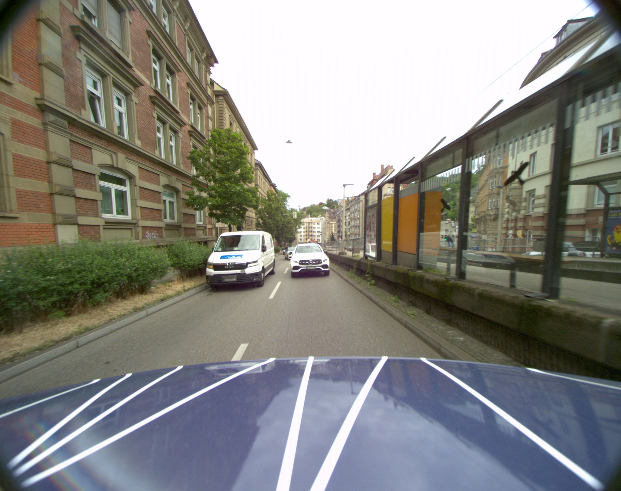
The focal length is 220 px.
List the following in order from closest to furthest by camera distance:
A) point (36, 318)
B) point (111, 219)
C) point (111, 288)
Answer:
1. point (36, 318)
2. point (111, 288)
3. point (111, 219)

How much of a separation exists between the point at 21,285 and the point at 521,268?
23.3ft

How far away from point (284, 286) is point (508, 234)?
107ft

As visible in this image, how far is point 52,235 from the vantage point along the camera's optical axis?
664 cm

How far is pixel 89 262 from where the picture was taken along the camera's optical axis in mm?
4649

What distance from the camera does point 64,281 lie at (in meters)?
3.92

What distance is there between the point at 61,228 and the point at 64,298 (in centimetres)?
473

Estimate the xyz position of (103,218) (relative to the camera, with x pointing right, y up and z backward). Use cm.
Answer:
(-827, 116, -866)

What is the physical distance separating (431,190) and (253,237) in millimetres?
6887

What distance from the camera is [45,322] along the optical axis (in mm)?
4074

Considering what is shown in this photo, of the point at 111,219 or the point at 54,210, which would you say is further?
the point at 111,219

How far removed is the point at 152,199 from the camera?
11.1 metres

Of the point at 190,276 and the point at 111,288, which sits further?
the point at 190,276

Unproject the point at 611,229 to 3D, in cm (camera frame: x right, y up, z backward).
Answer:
(1162, 71, -845)

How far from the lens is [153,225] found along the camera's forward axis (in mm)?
11118

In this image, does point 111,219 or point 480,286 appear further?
point 111,219

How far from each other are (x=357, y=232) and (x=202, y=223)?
66942 mm

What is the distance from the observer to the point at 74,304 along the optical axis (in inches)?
174

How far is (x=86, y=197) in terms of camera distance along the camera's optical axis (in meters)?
7.68

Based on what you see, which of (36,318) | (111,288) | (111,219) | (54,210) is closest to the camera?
(36,318)

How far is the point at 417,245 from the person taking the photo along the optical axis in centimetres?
449

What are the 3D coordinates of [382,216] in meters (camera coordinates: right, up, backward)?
(2.15, 0.94, -6.61)

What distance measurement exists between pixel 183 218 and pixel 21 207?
26.9 feet
